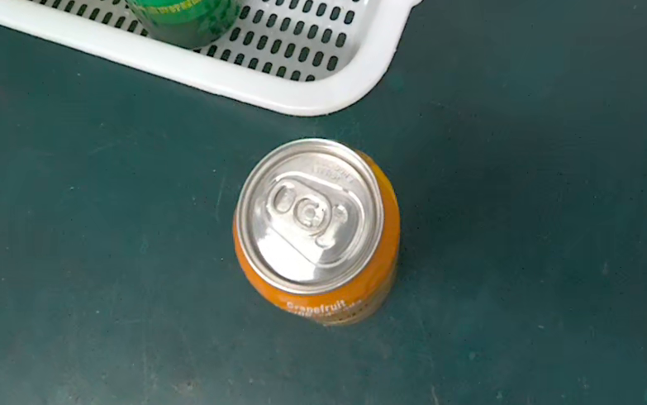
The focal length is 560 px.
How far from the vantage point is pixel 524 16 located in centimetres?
34.6

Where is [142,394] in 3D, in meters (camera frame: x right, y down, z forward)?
(-0.098, 0.097, 0.314)

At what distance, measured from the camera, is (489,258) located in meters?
0.313

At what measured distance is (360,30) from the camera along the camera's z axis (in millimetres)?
349

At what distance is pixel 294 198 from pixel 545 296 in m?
0.171

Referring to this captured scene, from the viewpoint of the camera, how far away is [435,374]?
0.992 ft

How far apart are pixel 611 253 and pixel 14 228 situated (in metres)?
0.350

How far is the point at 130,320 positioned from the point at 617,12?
0.344m

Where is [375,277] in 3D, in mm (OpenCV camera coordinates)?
(20, 26, 212)

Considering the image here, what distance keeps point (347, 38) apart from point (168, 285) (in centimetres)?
17.7

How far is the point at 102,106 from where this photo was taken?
35.9 centimetres

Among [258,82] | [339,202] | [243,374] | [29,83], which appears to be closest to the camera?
[339,202]

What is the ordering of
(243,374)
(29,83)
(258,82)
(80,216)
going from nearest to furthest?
(258,82) < (243,374) < (80,216) < (29,83)

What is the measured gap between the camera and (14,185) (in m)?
0.351

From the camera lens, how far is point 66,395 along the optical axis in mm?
318

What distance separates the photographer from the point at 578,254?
30.9 centimetres

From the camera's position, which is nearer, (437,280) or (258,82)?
(258,82)

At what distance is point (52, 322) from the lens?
32.9cm

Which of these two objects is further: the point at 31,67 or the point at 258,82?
the point at 31,67

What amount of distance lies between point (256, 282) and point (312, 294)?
0.024 m

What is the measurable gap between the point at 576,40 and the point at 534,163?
83mm

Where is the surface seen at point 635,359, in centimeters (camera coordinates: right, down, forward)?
(16.5, 7.7, 29.4)
